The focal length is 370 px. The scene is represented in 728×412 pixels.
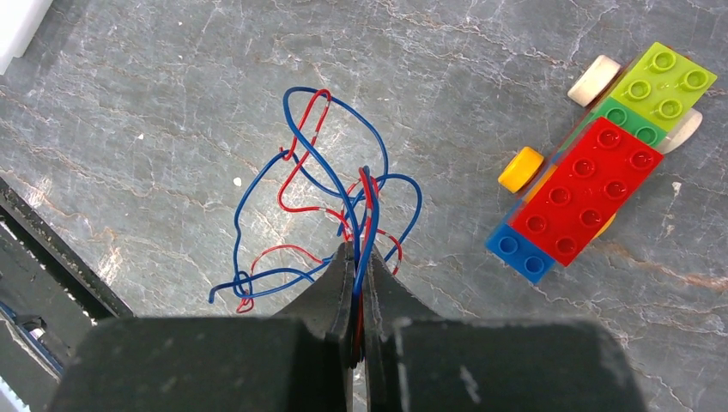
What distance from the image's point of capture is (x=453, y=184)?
0.247 m

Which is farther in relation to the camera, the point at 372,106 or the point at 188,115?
the point at 188,115

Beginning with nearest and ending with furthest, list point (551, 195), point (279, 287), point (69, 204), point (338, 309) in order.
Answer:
point (338, 309) < point (551, 195) < point (279, 287) < point (69, 204)

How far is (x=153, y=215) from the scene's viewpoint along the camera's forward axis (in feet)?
1.003

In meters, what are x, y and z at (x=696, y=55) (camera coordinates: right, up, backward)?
(0.192, 0.087, -0.212)

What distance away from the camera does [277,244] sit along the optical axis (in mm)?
279

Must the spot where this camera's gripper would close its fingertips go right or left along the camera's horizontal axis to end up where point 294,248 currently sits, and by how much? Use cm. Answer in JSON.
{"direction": "left", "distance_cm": 4.9}

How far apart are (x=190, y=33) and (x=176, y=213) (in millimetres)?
143

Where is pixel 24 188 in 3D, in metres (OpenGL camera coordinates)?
(-0.313, 0.017, -0.340)

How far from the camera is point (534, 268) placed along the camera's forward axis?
0.189 m

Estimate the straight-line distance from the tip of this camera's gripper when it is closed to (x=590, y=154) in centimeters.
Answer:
11.4

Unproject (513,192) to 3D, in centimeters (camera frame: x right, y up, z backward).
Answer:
(9.1, 0.8, -22.3)

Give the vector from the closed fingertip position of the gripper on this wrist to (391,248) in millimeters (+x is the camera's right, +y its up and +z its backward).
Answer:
(22, -12, -108)

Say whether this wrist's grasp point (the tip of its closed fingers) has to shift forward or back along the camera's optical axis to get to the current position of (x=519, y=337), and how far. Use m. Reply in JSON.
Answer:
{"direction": "back", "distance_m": 0.117}

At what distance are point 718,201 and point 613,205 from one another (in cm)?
10.3

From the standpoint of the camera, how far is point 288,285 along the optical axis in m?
0.278

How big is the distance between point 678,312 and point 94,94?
458 millimetres

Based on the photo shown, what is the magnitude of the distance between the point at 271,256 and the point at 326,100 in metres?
0.122

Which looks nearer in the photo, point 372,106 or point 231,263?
point 372,106

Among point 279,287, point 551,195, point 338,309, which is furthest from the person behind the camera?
point 279,287

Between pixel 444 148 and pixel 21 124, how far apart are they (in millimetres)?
381

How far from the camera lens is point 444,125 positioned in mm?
247

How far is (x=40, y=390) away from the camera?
1.102ft

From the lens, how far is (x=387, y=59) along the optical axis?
0.255 metres

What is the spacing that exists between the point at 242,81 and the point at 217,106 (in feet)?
0.092

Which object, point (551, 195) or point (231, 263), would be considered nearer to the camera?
point (551, 195)

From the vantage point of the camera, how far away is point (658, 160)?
0.527 ft
